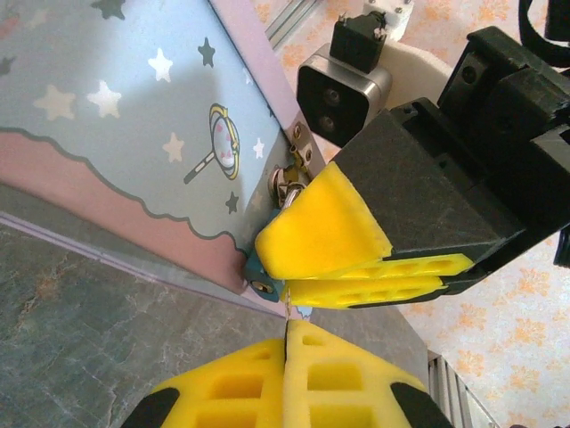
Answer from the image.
In this image, which is closer: the spot at pixel [556, 226] or the spot at pixel [123, 349]?
The spot at pixel [556, 226].
I want to know how far the spot at pixel [166, 308] is from the camera.
0.263m.
Looking at this photo, is the spot at pixel [239, 335] farther from the camera than the spot at pixel [118, 313]? (Y/N)
Y.
Estimate the camera's range to the spot at pixel [433, 130].
0.132m.
Quick one: depth of the spot at pixel [280, 256]?
0.107m.
